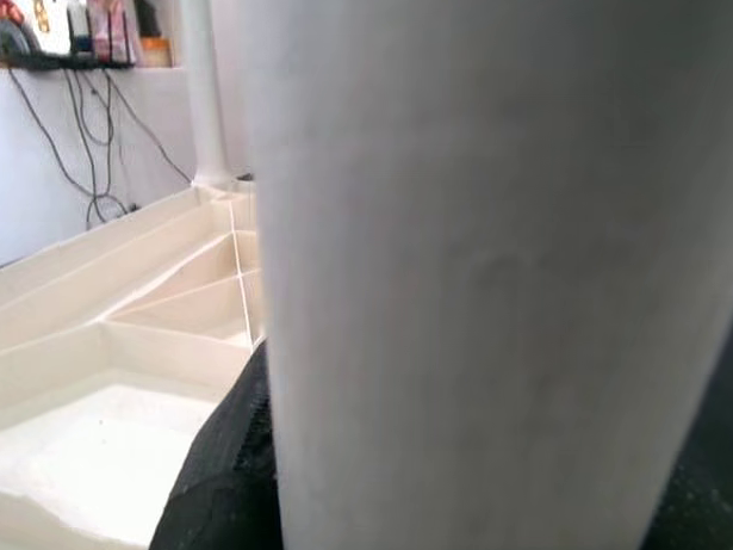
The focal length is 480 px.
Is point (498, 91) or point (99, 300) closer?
point (498, 91)

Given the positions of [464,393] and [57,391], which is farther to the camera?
[57,391]

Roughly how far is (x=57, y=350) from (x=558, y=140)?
325 mm

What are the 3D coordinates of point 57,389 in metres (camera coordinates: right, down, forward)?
(-0.177, 0.066, 0.275)

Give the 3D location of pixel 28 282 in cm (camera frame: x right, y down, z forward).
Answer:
(-24.2, 0.5, 34.2)

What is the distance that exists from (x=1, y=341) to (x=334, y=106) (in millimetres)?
333

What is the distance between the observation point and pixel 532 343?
0.167ft

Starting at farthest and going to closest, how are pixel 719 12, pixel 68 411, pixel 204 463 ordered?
pixel 68 411 → pixel 204 463 → pixel 719 12

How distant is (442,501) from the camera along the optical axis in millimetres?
60

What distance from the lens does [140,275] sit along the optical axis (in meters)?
0.401

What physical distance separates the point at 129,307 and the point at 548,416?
31.2cm

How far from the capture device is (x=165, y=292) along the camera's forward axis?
34.2 centimetres

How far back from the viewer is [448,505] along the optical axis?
0.198 ft

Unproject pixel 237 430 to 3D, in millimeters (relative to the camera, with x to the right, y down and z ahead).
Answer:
(-17, 21, 64)

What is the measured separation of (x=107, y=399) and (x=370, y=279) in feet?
0.899

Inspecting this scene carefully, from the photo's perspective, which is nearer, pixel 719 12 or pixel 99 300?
pixel 719 12

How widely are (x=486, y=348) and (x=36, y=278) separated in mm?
389

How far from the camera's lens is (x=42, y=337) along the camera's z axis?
12.07 inches

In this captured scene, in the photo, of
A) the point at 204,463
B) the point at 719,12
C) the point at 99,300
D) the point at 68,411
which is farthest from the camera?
the point at 99,300

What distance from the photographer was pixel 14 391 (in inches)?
10.55

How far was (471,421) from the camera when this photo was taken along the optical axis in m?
0.055

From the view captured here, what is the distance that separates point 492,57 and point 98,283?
39.2 cm

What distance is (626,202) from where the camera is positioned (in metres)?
0.045
